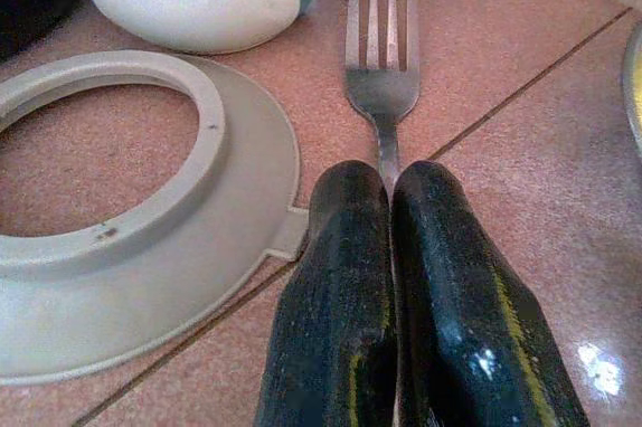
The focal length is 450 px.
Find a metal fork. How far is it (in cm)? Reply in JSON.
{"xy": [383, 89], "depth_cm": 14.3}
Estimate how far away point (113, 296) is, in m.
0.09
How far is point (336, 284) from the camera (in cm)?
6.1
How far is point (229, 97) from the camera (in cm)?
12.9
